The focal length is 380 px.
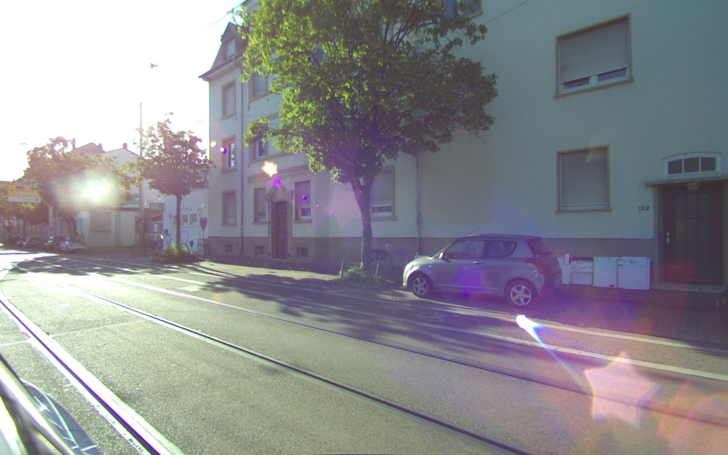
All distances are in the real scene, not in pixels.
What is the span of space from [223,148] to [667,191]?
69.5 feet

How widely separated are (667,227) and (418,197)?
22.8 ft

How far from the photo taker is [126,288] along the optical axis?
1098 centimetres

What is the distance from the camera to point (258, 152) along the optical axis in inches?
779

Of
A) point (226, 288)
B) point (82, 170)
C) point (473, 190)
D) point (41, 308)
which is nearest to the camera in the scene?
point (41, 308)

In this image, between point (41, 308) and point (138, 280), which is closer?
point (41, 308)

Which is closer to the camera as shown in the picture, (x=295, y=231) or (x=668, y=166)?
(x=668, y=166)

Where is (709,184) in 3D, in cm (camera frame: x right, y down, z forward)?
(825, -95, 889)

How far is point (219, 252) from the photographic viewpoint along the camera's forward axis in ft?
75.2

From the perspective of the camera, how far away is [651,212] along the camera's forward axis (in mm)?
9175

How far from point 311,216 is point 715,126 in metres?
13.3

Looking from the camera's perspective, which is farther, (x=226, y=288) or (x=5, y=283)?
(x=5, y=283)

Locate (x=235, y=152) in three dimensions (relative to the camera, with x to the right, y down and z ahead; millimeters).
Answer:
(-8144, -4711, 25022)

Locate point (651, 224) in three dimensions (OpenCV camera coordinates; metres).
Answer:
(7.13, -0.05, 9.18)

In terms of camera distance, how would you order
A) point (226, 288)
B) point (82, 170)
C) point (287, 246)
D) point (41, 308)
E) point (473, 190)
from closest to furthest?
point (41, 308), point (226, 288), point (473, 190), point (287, 246), point (82, 170)

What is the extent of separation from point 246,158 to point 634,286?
18.4 meters

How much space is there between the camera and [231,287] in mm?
11578

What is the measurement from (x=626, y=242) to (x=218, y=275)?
557 inches

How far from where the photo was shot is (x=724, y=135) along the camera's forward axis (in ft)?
27.4

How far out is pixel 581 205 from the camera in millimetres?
10305

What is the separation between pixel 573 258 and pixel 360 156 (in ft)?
21.0

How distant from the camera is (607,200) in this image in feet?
32.6

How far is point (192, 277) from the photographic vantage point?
14.5 meters
